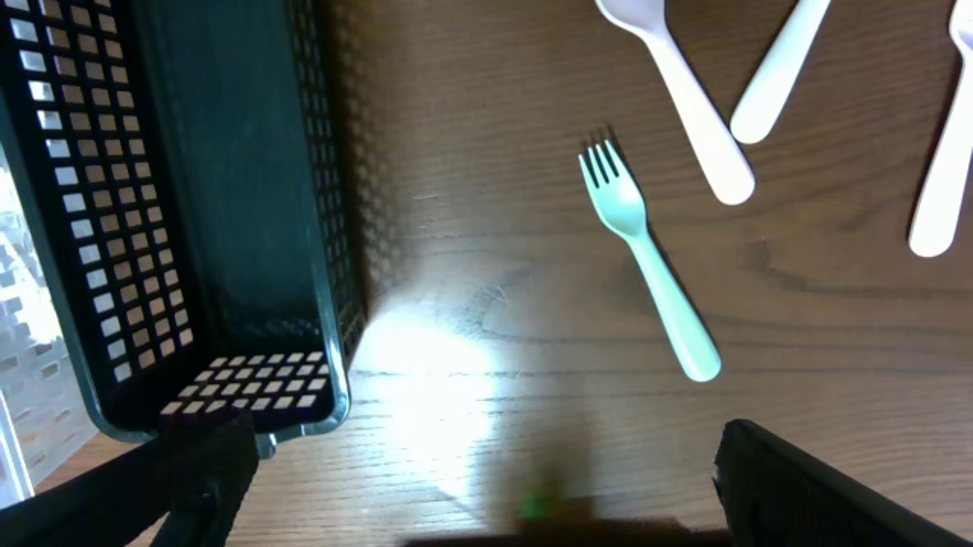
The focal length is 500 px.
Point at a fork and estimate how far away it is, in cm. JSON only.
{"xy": [616, 196], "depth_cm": 27.6}
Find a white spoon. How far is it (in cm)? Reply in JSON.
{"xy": [771, 84], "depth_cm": 25.7}
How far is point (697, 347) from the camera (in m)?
0.296
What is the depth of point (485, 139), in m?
0.277
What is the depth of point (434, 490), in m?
0.337
